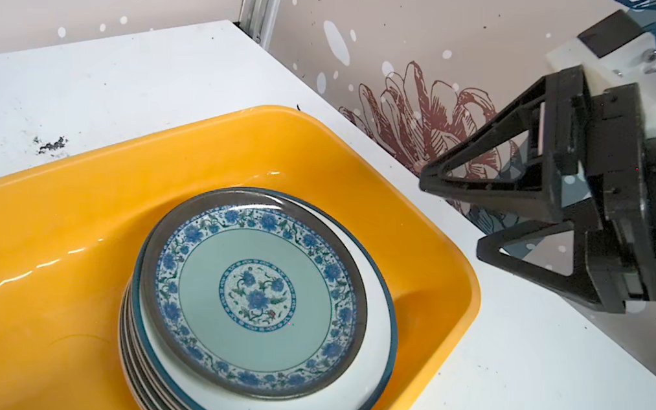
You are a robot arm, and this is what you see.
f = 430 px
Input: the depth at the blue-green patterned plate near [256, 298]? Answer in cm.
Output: 29.2 cm or so.
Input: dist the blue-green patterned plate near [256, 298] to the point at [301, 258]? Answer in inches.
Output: ~2.0 in
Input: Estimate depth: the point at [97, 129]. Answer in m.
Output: About 0.408 m from the camera.
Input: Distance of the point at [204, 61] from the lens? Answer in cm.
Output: Looks like 55.4 cm.
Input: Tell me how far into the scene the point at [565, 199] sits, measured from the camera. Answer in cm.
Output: 22.7 cm, roughly.
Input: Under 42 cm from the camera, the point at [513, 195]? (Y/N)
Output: Y
